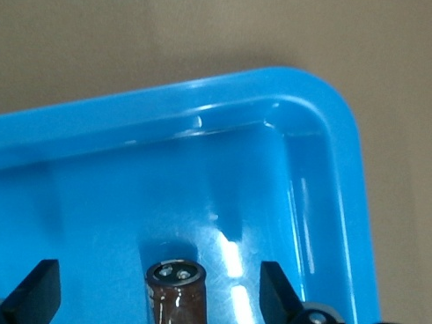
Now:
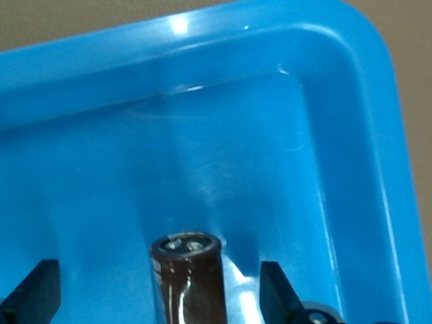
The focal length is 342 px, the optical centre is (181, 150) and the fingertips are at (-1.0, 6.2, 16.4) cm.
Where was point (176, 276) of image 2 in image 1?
[166, 302]
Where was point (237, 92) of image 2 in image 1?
[228, 142]
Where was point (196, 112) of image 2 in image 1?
[193, 156]
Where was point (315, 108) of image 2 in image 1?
[293, 156]
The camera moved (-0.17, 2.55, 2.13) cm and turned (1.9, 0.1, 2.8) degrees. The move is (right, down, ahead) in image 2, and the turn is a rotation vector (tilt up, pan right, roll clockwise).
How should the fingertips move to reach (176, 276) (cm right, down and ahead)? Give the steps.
In image 1: (166, 302)
Lens distortion: small
Corrected for the turn = (166, 302) rotated by (-1.9, -0.1, -2.8) degrees = (173, 316)
Parallax in y = 316 - 276 = 40 px
Pixels from centre = 316 - 150 = 166 px
Depth = (focal length × move down - pixels from centre × move ahead) / parallax = (342 × 2.55 - 166 × 2.13) / 40 = (872.1 - 353.58) / 40 = 518.52 / 40 = 13.0 cm
Right of the camera = (x - centre x) × depth / focal length = (176 - 181) × 13.0 / 342 = -0.2 cm
Down from the camera = (y - centre y) × depth / focal length = (276 - 150) × 13.0 / 342 = 4.8 cm
From the fingertips = (right, down, depth) - fingertips = (-0.2, 4.8, 13.0) - (-1.0, 6.2, 16.4) = (0.8, -1.4, -3.4) cm
Is that point where the fingertips would close? maybe
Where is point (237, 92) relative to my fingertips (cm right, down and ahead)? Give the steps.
In image 1: (228, 142)
Lens distortion: small
Corrected for the turn = (228, 142) rotated by (-1.9, -0.1, -2.8) degrees = (227, 151)
Parallax in y = 151 - 92 = 59 px
Pixels from centre = 151 - 150 = 1 px
Depth = (focal length × move down - pixels from centre × move ahead) / parallax = (342 × 2.55 - 1 × 2.13) / 59 = (872.1 - 2.13) / 59 = 869.97 / 59 = 14.7 cm
Right of the camera = (x - centre x) × depth / focal length = (237 - 181) × 14.7 / 342 = 2.4 cm
Down from the camera = (y - centre y) × depth / focal length = (92 - 150) × 14.7 / 342 = -2.5 cm
From the fingertips = (right, down, depth) - fingertips = (2.4, -2.5, 14.7) - (-1.0, 6.2, 16.4) = (3.4, -8.7, -1.7) cm
Is that point where the fingertips would close? no
